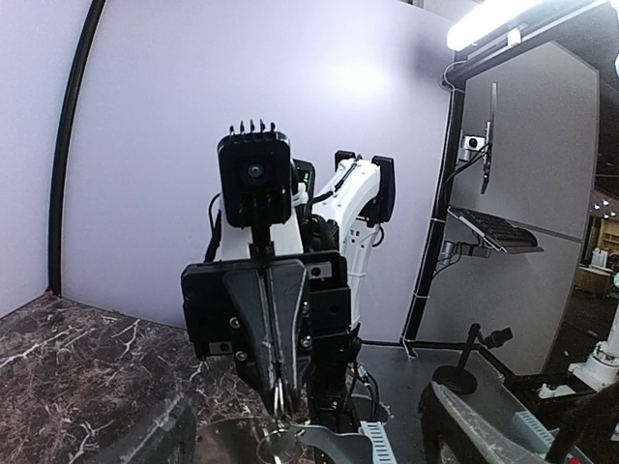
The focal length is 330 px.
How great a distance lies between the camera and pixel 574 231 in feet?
3.44

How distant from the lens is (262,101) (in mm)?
743

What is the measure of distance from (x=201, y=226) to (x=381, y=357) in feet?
1.81

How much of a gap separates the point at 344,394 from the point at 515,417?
384 mm

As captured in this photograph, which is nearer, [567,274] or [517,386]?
[517,386]

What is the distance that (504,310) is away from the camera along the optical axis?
1.05 metres

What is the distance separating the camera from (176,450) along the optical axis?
7.6 centimetres

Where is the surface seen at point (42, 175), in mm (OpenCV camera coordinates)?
(-674, -151, 670)

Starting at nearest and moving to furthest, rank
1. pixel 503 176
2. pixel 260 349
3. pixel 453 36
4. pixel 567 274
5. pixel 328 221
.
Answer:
pixel 260 349 < pixel 328 221 < pixel 453 36 < pixel 503 176 < pixel 567 274

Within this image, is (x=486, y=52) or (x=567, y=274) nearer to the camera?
(x=486, y=52)

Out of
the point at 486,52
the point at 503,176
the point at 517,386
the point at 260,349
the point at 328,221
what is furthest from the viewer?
the point at 503,176

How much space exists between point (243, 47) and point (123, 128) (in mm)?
365

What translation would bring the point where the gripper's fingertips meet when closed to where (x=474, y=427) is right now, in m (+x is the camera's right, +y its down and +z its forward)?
(0.039, -0.007, -0.030)

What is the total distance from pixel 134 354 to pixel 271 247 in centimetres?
55.6

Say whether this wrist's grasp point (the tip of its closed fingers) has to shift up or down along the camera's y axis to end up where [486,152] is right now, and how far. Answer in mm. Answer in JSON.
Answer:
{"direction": "up", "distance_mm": 221}

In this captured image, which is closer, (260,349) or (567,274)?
(260,349)

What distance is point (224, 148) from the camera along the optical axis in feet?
0.49

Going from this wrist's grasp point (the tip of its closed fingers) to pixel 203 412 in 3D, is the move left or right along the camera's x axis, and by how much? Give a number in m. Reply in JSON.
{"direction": "left", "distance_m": 0.163}

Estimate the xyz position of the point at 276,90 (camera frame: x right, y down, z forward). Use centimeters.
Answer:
(-6.0, -34.0, 74.0)

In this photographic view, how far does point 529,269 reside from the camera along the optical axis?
1046mm

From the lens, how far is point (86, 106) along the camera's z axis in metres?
0.72

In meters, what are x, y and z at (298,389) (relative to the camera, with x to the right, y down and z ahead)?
(-0.001, 0.060, 0.118)

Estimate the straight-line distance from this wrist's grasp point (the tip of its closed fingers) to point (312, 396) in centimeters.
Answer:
53.6

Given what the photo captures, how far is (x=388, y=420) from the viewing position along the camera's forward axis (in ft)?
1.71

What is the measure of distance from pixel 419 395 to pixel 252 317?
2.026ft

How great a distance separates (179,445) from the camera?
78mm

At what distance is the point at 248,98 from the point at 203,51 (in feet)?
0.57
